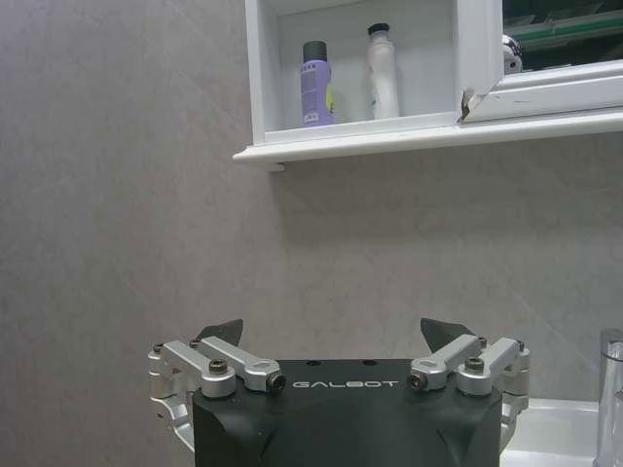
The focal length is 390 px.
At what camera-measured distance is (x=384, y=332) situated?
599 mm

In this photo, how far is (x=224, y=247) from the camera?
654mm

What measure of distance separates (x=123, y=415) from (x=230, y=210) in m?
0.458

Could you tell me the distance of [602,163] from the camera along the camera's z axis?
1.659 feet

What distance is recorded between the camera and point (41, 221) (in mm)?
743

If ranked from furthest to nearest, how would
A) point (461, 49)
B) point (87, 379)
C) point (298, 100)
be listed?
point (87, 379), point (298, 100), point (461, 49)

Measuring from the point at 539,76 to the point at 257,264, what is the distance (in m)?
0.467

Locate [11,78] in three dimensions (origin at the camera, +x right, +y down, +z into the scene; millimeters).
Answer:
(-593, -316, 736)

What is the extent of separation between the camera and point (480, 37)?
1.424ft

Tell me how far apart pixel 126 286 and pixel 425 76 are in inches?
24.67

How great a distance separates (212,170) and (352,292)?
1.020 ft

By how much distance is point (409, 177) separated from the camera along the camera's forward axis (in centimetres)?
57.2

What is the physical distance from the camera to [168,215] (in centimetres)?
67.4

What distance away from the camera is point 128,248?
2.294ft

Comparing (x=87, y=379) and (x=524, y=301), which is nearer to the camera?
(x=524, y=301)

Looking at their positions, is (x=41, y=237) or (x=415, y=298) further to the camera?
(x=41, y=237)

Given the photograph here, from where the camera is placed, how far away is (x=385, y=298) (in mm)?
594

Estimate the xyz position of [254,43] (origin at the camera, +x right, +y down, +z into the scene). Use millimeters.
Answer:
(-82, -266, 513)

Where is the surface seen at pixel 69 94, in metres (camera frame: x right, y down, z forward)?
(-0.459, -0.272, 0.705)

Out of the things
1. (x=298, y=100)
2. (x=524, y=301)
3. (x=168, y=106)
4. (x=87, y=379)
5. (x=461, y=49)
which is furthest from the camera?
(x=87, y=379)

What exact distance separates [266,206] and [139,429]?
498mm

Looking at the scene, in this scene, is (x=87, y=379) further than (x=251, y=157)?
Yes

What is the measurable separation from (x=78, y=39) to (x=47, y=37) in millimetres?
71
